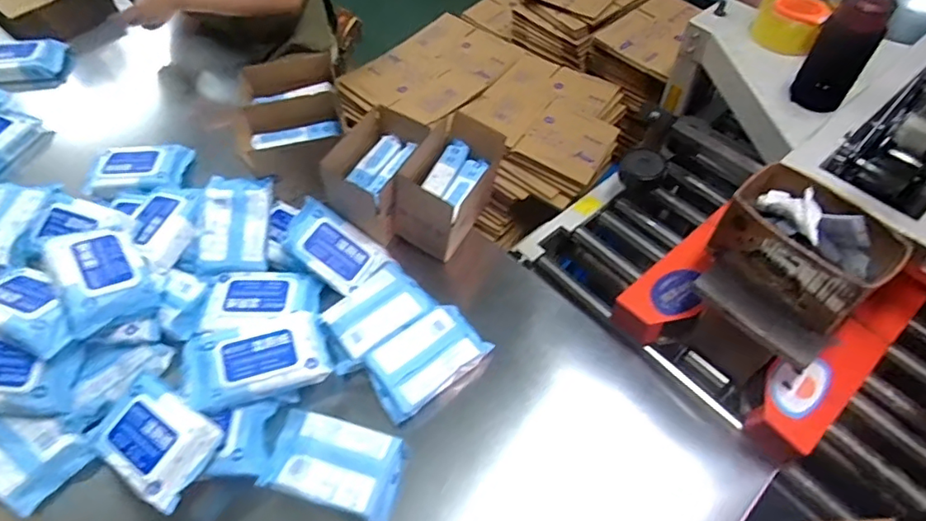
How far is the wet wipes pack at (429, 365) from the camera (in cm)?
77.6
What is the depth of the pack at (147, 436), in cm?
67.7
